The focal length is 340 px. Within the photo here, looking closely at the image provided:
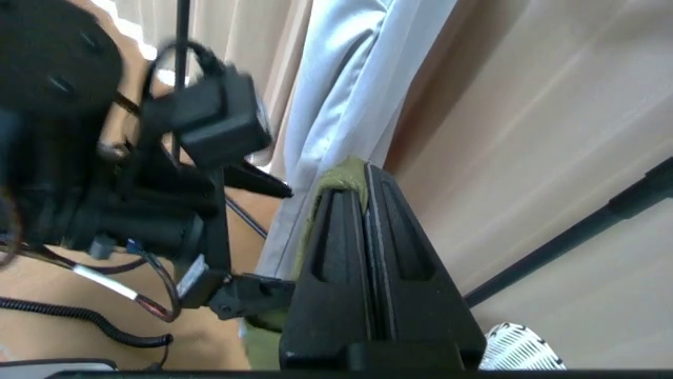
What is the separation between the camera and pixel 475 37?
54.4 centimetres

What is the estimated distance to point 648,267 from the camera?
60.3cm

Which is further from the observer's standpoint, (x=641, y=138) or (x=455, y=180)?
(x=455, y=180)

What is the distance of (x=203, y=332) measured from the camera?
0.779m

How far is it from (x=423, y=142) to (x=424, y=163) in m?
0.051

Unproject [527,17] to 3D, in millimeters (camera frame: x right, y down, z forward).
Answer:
(284, -253, 496)

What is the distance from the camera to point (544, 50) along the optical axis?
506 mm

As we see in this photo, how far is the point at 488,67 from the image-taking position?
0.560m

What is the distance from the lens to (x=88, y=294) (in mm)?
740

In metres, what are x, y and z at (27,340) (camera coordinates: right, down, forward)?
(-0.598, 0.295, 0.656)

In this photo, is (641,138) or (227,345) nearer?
(641,138)

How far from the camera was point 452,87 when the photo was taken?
0.607 metres

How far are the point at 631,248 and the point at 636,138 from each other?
220 millimetres

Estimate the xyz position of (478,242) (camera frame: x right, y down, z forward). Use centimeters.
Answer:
(32.4, 11.9, 76.3)

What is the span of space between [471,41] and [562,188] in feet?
1.007

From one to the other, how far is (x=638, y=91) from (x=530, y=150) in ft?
0.536

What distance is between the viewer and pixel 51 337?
67.3 cm

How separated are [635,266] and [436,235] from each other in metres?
0.366

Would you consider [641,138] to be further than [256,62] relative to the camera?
No

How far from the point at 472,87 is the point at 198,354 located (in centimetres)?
78.3

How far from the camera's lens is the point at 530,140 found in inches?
23.14
